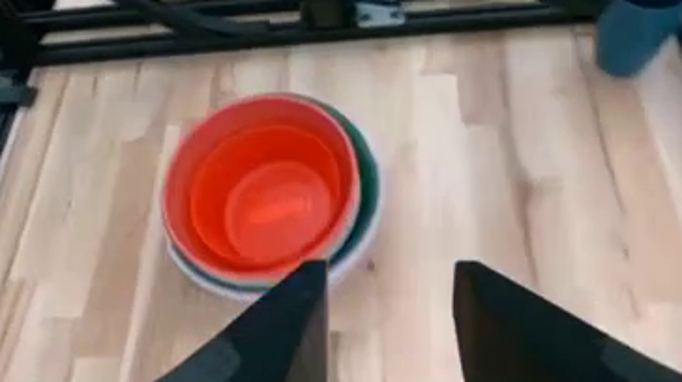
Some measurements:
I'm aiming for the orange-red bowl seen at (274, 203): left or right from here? I'd say left.
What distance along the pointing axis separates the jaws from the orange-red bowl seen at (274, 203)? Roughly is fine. 38 cm along the approach axis.
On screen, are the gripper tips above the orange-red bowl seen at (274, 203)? No.
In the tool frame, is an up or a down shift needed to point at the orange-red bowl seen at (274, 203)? You'd move down.
